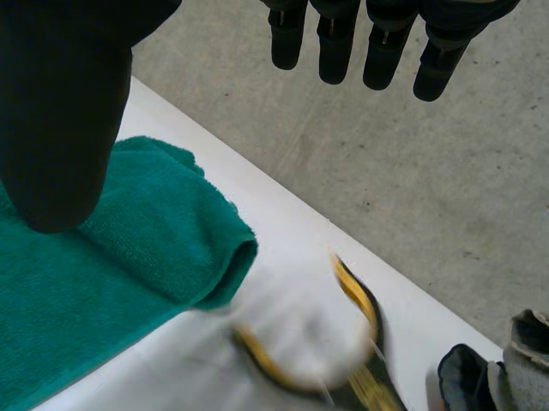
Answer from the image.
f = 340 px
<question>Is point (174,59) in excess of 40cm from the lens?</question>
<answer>Yes.</answer>
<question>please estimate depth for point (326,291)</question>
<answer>44.7cm.</answer>
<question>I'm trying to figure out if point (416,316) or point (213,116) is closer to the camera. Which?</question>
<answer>Point (416,316).</answer>
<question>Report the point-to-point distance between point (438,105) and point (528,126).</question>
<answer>14.5cm.</answer>
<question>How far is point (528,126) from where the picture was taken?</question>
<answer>56.0cm.</answer>
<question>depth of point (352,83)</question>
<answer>68.1cm.</answer>
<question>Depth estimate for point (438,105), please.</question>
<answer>61.6cm.</answer>
